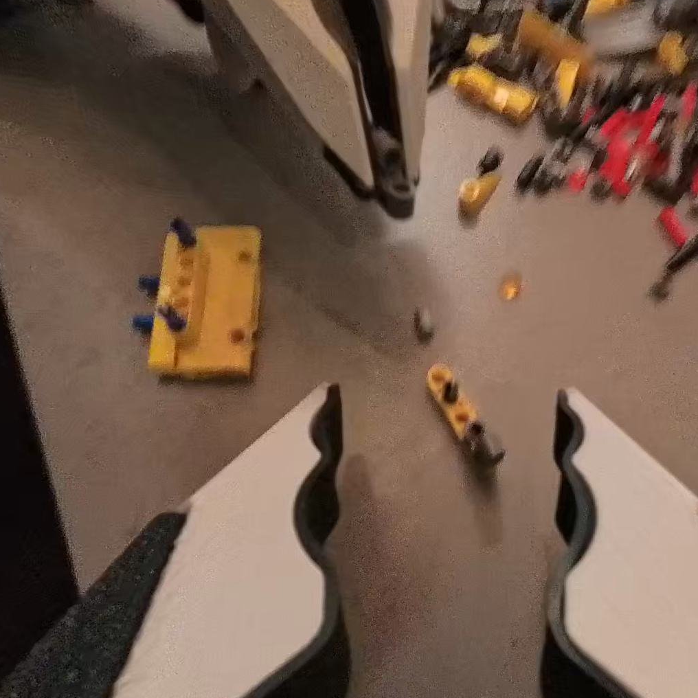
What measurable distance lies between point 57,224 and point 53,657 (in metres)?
0.199

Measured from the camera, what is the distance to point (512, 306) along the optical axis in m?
0.200

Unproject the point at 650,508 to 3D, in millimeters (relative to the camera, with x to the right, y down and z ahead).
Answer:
(51, 26, 82)

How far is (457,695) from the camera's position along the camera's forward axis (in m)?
0.141

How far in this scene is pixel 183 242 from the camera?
20.8 cm

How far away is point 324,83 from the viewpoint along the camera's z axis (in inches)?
5.69

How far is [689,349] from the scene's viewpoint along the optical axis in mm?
181

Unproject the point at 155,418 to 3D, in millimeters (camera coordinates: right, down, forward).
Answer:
(-60, 26, 197)

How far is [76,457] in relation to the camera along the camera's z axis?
0.195 m

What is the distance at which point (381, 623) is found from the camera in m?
0.154

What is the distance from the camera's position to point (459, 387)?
0.187 metres

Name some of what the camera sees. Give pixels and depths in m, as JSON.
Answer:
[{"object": "short yellow beam", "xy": [453, 406], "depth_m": 0.176}]
